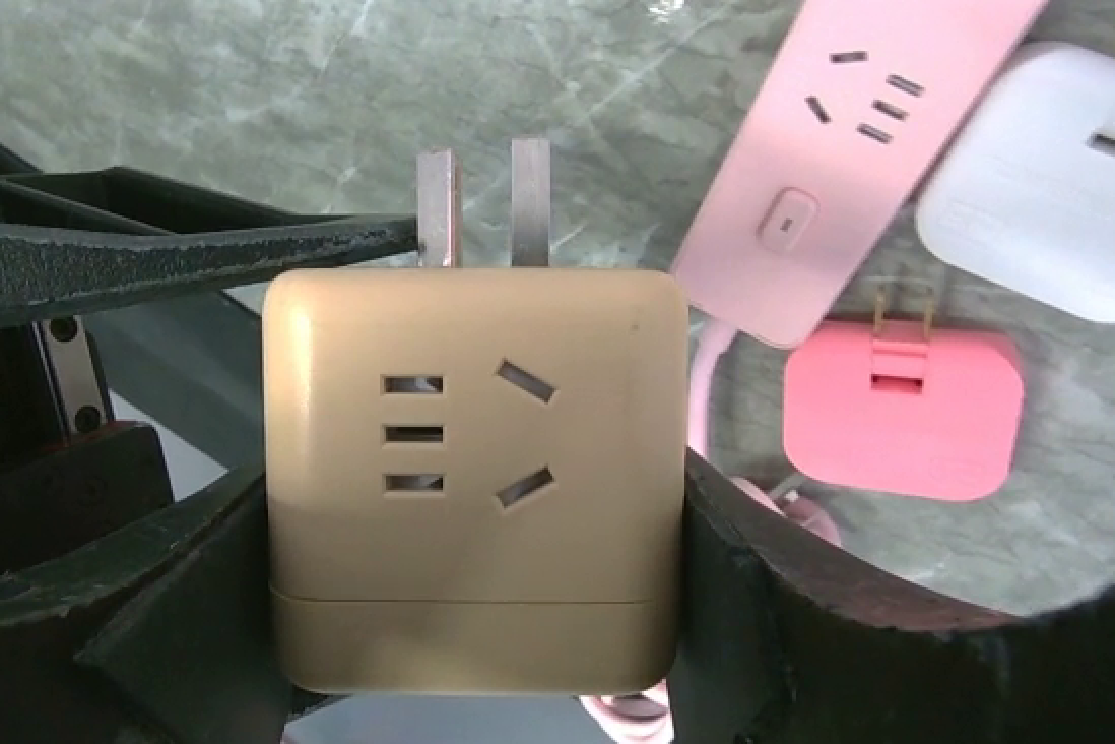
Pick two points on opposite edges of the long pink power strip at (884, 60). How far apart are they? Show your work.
True span ≈ 4.4 cm
Endpoints: (805, 3), (964, 117)
Span in the image = √((964 - 805)² + (117 - 3)²) = 196 px
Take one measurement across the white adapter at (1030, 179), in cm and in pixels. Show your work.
True span ≈ 6.2 cm
Endpoints: (1030, 45), (1030, 295)
Span in the image = 295 - 45 = 250 px
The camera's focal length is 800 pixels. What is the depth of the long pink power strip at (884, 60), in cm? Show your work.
Distance from the camera = focal length · true span / span in the image = 800 · 4.4 / 196 = 18.0 cm
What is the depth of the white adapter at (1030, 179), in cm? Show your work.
Distance from the camera = focal length · true span / span in the image = 800 · 6.2 / 250 = 19.8 cm
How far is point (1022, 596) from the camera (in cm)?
27.7
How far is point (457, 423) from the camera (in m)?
0.103
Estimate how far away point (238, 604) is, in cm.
10.4
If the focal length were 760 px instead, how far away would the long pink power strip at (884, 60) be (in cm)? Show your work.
Distance from the camera = focal length · true span / span in the image = 760 · 4.4 / 196 = 17.1 cm
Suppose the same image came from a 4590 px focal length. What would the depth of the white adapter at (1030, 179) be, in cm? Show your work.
Distance from the camera = focal length · true span / span in the image = 4590 · 6.2 / 250 = 113.8 cm
